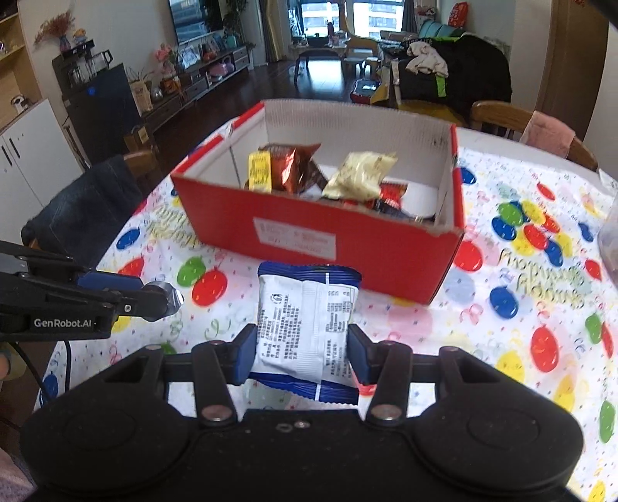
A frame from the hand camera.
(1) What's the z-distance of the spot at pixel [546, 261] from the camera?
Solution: Roughly 28.0cm
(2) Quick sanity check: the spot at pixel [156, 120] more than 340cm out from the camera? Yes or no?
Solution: No
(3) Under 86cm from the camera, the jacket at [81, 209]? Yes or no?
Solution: Yes
